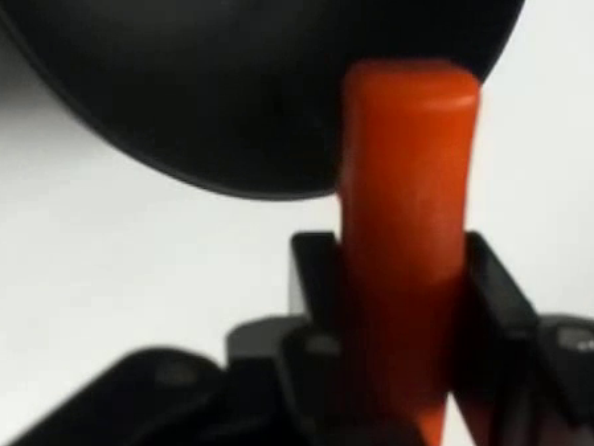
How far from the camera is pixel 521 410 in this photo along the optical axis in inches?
4.99

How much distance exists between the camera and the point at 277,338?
0.13 meters

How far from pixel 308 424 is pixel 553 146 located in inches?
12.69

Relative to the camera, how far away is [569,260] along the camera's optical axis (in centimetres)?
42.0

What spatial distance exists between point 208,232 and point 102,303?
42 millimetres

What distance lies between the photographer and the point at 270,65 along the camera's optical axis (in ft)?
0.94

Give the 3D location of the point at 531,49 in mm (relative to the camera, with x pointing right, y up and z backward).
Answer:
(92, 68, -394)

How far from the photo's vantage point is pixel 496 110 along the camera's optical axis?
1.258 feet

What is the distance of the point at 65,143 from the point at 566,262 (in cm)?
23.3

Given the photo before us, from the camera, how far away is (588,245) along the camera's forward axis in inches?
16.81

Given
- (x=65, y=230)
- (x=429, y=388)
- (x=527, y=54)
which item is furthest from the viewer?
(x=527, y=54)

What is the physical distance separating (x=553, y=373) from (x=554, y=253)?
30.9cm

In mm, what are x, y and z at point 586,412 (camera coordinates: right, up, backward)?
(32, -21, -107)

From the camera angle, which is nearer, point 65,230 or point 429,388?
point 429,388

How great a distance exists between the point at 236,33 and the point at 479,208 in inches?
5.41

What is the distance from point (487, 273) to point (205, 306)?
173 millimetres

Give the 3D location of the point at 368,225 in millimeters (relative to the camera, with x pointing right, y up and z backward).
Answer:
(11, -1, -147)

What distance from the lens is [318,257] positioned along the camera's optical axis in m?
0.16

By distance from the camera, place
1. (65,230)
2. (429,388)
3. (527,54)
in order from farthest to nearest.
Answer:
(527,54) > (65,230) > (429,388)

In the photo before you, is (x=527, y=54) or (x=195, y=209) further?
(x=527, y=54)

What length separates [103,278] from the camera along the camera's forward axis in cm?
28.9

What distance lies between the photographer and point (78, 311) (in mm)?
285

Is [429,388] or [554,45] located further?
[554,45]
